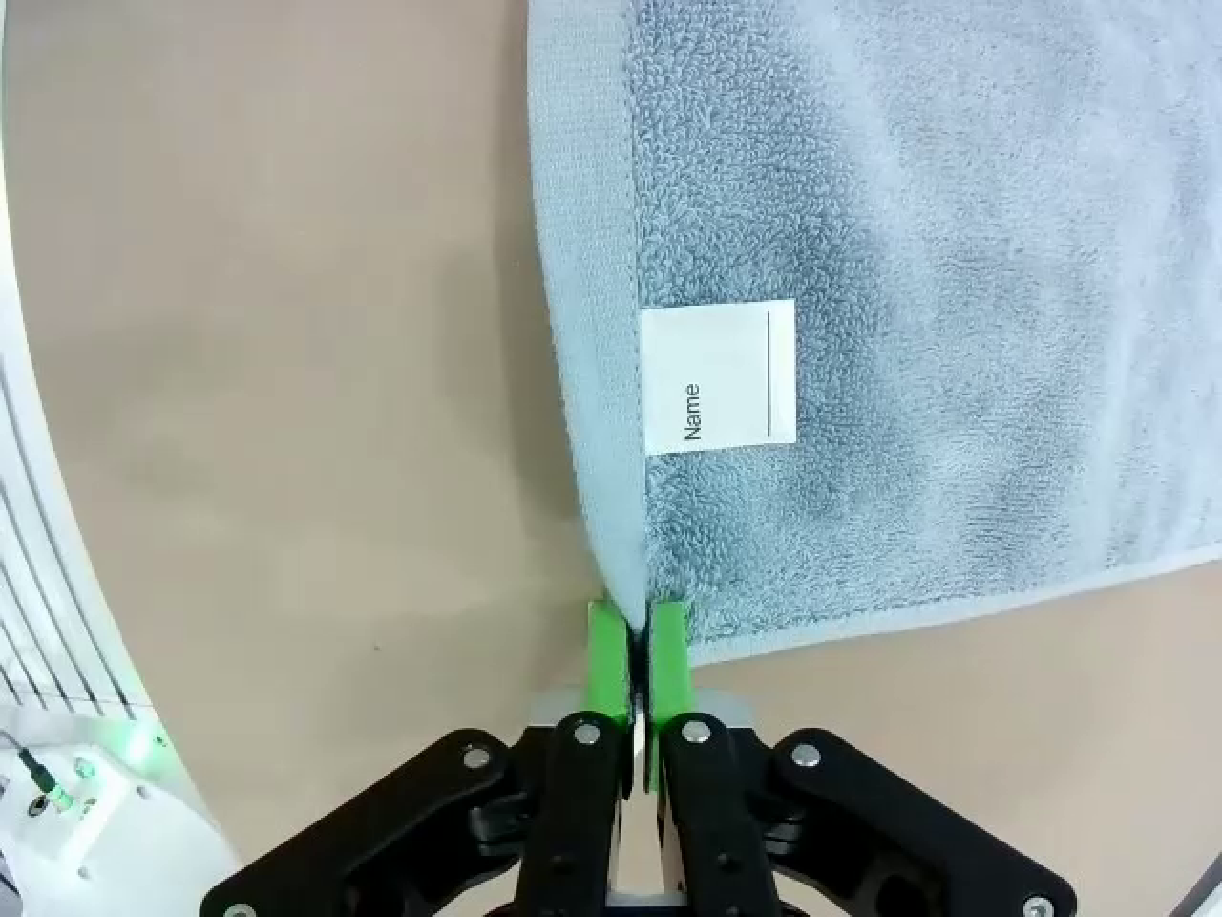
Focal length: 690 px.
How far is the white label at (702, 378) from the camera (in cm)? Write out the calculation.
Real span ≈ 3.2 cm
Edges: (642, 382), (795, 372)
Apparent span = sqrt((795 - 642)^2 + (382 - 372)^2) = 153 px
Depth = focal length * real span / apparent span = 690 * 3.2 / 153 = 14.4 cm
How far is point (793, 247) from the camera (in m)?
0.130
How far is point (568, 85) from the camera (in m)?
0.116
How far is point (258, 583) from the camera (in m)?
0.156
